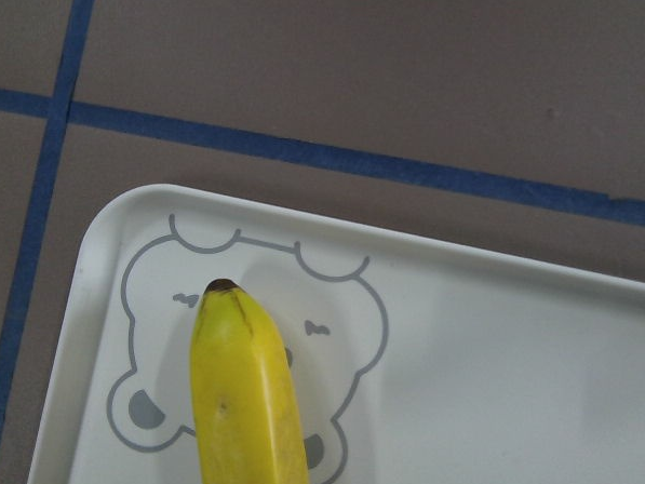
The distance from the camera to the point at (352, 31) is 210 millimeters.
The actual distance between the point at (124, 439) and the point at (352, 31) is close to 195 millimeters.
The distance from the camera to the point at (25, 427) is 215 millimeters.
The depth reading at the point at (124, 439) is 208 millimeters.
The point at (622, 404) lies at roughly 190 millimeters from the camera.
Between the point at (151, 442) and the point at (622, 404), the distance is 186 millimeters.
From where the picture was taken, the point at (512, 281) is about 196 millimeters away.
